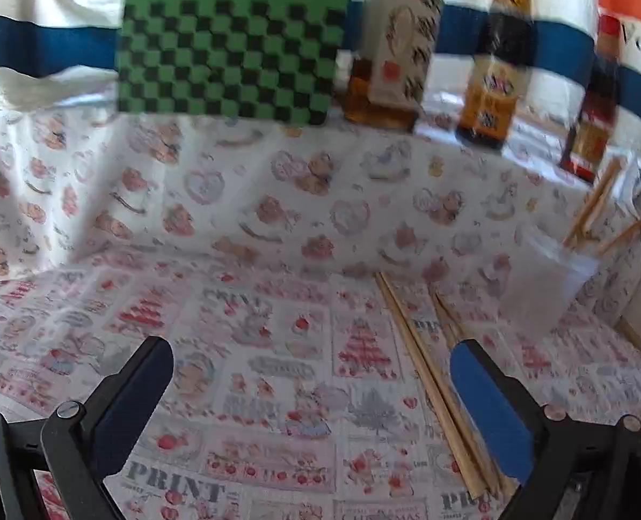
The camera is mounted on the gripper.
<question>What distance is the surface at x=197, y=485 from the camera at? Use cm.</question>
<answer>~13.6 cm</answer>
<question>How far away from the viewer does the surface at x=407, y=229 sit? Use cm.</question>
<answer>~31.3 cm</answer>
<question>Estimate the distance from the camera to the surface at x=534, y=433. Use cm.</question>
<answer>~5.8 cm</answer>
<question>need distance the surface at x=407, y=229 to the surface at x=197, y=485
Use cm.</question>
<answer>~27.6 cm</answer>
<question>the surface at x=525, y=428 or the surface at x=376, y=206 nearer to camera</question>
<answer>the surface at x=525, y=428</answer>
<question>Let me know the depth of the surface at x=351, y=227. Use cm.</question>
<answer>~30.3 cm</answer>
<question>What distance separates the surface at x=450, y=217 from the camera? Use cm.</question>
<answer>~30.9 cm</answer>
